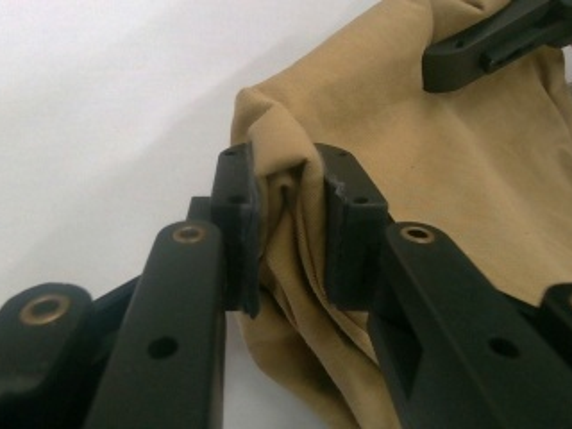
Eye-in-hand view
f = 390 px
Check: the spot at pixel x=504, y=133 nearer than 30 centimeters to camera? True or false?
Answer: True.
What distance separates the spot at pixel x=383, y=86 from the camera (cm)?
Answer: I'd say 13.3 centimeters.
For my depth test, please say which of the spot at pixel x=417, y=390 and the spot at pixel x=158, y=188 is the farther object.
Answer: That's the spot at pixel x=158, y=188.
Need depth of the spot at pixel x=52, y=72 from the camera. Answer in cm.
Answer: 15.1 centimeters, roughly.
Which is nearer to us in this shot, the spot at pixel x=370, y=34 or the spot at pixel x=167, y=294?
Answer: Should be the spot at pixel x=167, y=294.
